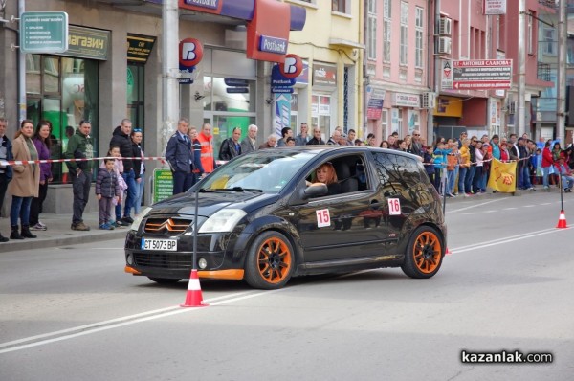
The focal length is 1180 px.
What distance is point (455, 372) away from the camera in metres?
7.92

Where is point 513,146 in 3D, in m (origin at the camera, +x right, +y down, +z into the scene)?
(7.69, -1.48, 40.16)

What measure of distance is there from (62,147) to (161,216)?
508 inches

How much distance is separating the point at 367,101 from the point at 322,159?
26619mm

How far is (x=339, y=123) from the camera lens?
37750 mm

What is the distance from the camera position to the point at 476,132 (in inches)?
1999

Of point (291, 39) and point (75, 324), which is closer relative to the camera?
point (75, 324)

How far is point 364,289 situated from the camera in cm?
1245

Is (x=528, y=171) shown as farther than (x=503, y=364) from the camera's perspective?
Yes

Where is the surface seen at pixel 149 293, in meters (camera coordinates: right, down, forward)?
(-1.39, 1.04, 11.94)

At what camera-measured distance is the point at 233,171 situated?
13.3 m

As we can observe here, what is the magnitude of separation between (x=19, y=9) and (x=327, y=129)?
1670 centimetres

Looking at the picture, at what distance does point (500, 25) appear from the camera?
57.1m

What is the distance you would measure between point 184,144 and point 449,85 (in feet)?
85.3

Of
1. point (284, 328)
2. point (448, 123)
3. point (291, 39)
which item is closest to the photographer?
point (284, 328)

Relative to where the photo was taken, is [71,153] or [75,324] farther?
[71,153]

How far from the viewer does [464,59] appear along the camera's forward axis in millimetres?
49531

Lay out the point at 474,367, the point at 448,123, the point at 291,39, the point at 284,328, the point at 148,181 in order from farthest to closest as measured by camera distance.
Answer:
1. the point at 448,123
2. the point at 291,39
3. the point at 148,181
4. the point at 284,328
5. the point at 474,367

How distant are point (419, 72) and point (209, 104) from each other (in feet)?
56.4

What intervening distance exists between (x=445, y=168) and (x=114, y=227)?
1499cm

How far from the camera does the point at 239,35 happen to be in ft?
102

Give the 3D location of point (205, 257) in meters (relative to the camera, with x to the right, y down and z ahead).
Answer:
(-0.82, 0.66, 11.78)

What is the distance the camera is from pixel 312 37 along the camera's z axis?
1400 inches
